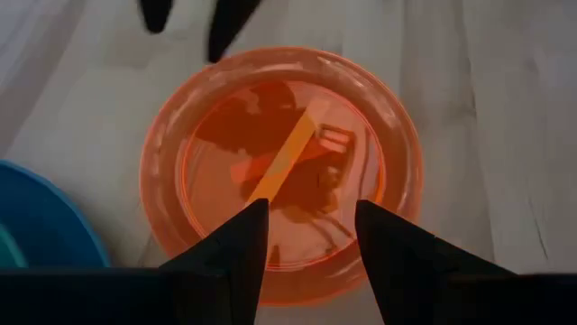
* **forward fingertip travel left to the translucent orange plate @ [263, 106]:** 79 mm
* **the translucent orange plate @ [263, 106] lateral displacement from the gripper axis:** left: 27 mm
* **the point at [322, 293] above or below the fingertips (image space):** below
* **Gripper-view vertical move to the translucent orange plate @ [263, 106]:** up
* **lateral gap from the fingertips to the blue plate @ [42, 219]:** left: 132 mm
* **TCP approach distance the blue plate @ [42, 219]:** 27 mm
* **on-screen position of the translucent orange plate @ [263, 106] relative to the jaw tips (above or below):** above
